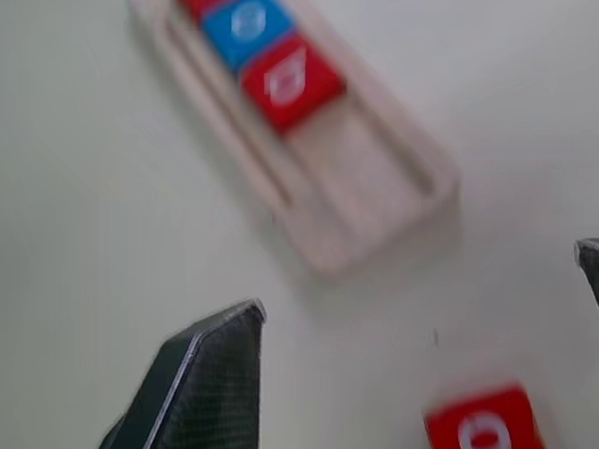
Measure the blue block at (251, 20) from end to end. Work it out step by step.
True size ≈ 2.9 cm
Edge pixels: (216, 47), (276, 3)
Apparent size = sqrt((276 - 216)^2 + (47 - 3)^2) = 74 px
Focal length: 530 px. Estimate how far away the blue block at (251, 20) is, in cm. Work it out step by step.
Distance = focal length * true size / apparent size = 530 * 2.9 / 74 = 20.8 cm
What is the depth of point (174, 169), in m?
0.184
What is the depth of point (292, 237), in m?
0.171
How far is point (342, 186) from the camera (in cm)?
17.7
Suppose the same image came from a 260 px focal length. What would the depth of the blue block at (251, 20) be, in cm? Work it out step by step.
Distance = focal length * true size / apparent size = 260 * 2.9 / 74 = 10.2 cm
